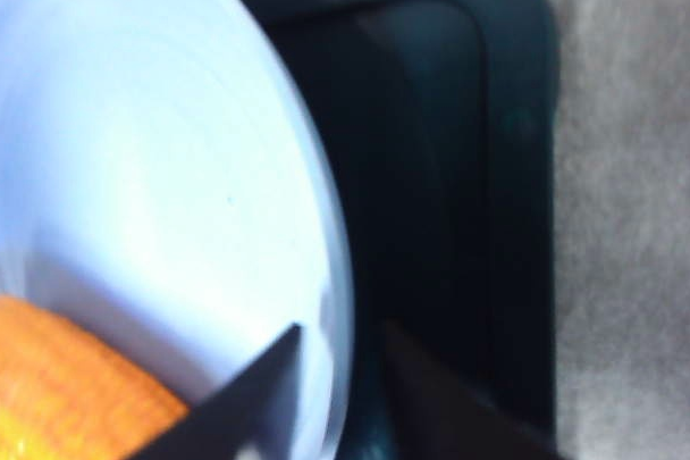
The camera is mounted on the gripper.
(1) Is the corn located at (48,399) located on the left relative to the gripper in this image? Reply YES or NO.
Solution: YES.
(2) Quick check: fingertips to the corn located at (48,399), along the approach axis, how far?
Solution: 1.8 cm.
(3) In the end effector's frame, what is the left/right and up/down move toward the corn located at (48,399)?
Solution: Left 8.7 cm, down 3.4 cm.
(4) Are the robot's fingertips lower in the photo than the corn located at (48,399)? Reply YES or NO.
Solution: NO.
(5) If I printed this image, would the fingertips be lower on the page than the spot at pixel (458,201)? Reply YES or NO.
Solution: YES.
